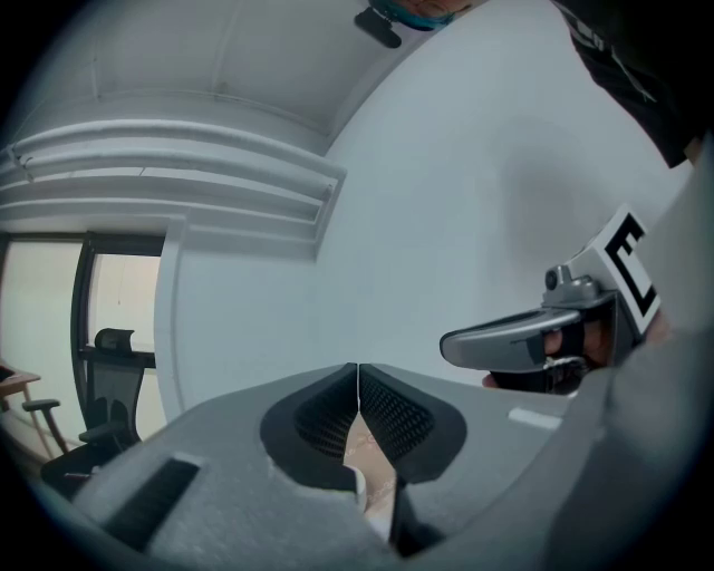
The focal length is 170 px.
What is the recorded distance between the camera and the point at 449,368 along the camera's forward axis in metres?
0.441

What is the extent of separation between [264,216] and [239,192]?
0.265m

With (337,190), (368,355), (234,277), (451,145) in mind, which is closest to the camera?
(451,145)

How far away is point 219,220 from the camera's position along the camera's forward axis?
94.4 cm

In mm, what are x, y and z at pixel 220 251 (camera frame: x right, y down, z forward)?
(-907, -212, 925)

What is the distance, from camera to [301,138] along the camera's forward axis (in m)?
1.391

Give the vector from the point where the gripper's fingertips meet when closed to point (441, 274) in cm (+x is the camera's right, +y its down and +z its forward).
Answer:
(25.4, -8.0, 38.5)

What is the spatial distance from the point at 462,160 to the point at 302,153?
82.7 cm

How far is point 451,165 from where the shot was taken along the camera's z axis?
18.20 inches

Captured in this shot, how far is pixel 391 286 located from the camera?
0.661 meters

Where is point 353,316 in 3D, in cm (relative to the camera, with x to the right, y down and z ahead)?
(-2.2, 16.9, 85.3)

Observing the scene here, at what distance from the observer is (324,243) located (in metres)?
1.195

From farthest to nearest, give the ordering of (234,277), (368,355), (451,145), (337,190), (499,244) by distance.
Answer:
1. (337,190)
2. (234,277)
3. (368,355)
4. (451,145)
5. (499,244)

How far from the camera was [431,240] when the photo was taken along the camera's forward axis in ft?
1.739

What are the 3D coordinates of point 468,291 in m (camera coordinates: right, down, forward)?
(0.311, 0.023, 0.424)

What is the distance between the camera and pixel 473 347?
8.9 centimetres

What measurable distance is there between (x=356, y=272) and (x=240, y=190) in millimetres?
1028

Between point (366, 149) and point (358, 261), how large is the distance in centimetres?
69.1

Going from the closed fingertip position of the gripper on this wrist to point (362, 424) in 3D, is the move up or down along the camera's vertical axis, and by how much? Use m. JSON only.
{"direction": "down", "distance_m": 0.443}

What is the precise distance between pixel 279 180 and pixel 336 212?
0.437 metres

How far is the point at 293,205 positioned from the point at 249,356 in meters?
1.162

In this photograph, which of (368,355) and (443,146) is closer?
(443,146)

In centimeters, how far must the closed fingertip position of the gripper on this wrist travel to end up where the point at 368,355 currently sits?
68.5

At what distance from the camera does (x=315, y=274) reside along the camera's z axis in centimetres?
129.2

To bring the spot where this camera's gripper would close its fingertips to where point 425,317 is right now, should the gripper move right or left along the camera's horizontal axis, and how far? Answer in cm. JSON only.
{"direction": "right", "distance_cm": 21.7}

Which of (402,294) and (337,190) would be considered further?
(337,190)
